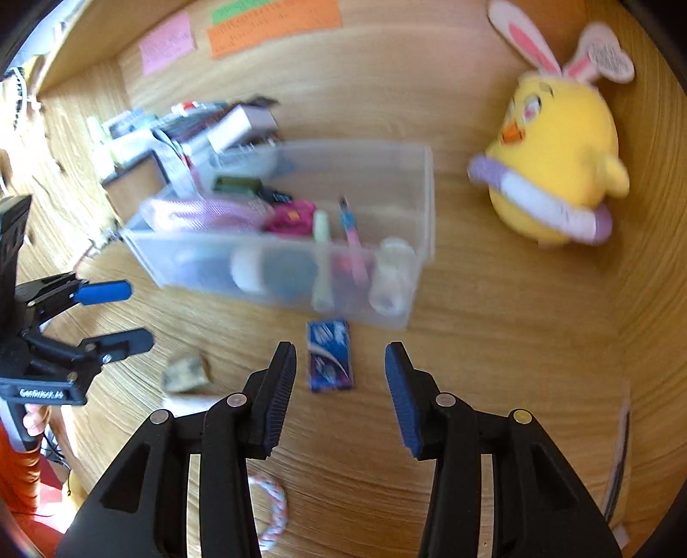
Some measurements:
**Of the pink pen and the blue Max box, which has the smaller depth?**
pink pen

**the blue Max box how wide
Report lengths in m. A rough figure will do. Just the number.**
0.03

**Distance of the blue Max box at (327,338) relative to the pink pen at (359,270) (m)? A rough figure will do. Just the number.**
0.06

